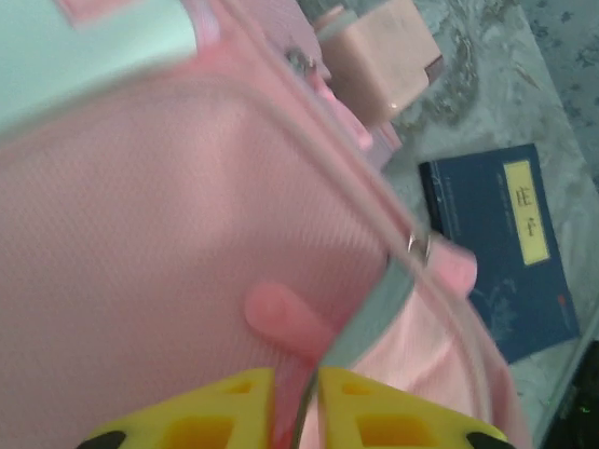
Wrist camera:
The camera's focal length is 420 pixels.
which farther pixel (549, 33) or pixel (488, 315) ... pixel (549, 33)
closest to lens, pixel (435, 67) or pixel (586, 426) ... pixel (435, 67)
pixel (528, 291) ↔ pixel (549, 33) distance ... 370 mm
depth reading for pixel (528, 291) ... 384 mm
pixel (460, 140) camera range ... 397 mm
est. distance pixel (435, 67) to pixel (488, 315) ... 207 mm
